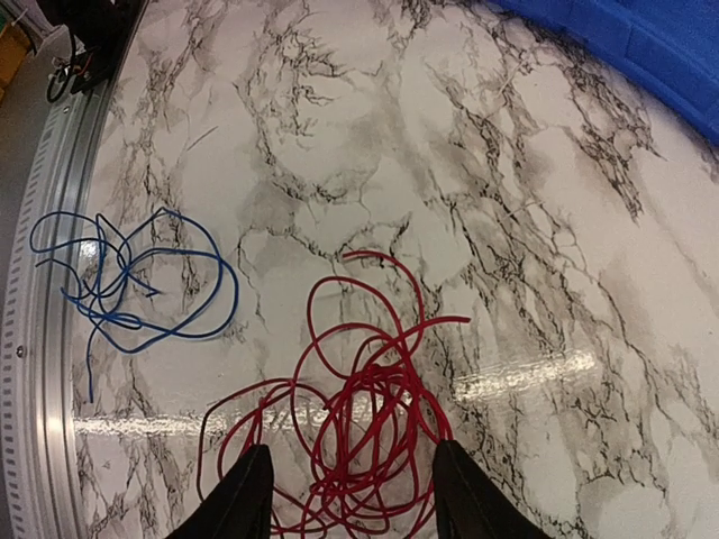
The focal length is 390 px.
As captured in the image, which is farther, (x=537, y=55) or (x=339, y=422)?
(x=537, y=55)

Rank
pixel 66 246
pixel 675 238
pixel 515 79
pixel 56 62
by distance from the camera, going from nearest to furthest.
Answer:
pixel 675 238 < pixel 515 79 < pixel 66 246 < pixel 56 62

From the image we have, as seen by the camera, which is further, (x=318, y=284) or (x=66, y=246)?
(x=66, y=246)

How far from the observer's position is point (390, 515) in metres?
0.160

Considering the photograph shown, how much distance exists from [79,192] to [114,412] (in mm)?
200

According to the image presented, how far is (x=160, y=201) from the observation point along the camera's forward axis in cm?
25.2

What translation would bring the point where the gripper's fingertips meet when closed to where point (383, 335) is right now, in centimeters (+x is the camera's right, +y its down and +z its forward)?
(1.5, -1.9, 9.2)

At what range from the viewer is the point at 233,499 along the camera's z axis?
0.214 ft

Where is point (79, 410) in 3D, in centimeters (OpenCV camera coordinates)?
(-19.2, 10.2, 21.5)

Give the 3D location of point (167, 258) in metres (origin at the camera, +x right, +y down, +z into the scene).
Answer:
(-0.119, -0.005, 0.234)

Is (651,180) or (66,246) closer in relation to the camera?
(651,180)

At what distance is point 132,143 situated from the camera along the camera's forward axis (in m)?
0.284

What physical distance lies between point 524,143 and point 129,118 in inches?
12.80

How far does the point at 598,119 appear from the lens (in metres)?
0.201

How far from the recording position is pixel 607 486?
140mm

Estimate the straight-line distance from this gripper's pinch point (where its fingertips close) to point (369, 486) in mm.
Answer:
91

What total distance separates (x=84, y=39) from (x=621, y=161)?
21.98 inches

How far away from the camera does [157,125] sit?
0.282 metres

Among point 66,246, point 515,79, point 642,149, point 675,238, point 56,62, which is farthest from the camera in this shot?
point 56,62

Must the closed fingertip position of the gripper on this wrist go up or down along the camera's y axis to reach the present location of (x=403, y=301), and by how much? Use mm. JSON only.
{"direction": "up", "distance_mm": 34}

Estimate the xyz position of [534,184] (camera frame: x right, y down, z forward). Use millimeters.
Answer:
(103, -46, 197)

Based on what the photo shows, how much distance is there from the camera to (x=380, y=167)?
22.1cm

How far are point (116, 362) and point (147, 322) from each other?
0.123 feet

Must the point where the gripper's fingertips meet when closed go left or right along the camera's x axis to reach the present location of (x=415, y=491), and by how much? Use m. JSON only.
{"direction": "right", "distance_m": 0.030}

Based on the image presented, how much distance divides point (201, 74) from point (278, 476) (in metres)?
0.311

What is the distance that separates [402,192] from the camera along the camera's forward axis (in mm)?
212

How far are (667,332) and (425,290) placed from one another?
0.137m
